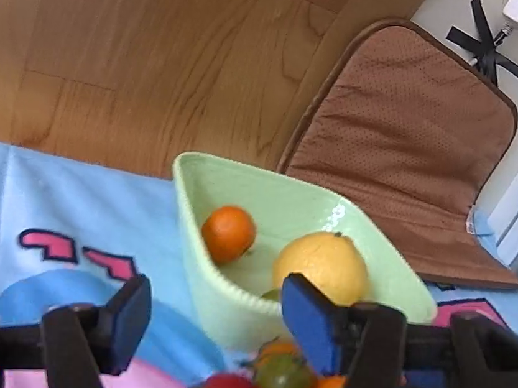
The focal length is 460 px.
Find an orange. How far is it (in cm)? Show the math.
Location: (227, 230)
Edge pixels: (218, 208), (239, 255)
Size in the image = √((239 − 218)² + (255 − 208)²) = 51 px
Physical size ≈ 3.3 cm
Depth = focal length × physical size / size in the image = 460 × 3.3 / 51 = 29.8 cm
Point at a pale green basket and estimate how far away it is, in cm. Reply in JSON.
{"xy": [286, 208], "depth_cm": 39.1}
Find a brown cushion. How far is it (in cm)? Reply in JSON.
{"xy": [407, 132], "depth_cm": 51.9}
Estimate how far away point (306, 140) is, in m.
0.490
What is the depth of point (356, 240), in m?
0.372
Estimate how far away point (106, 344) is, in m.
0.099
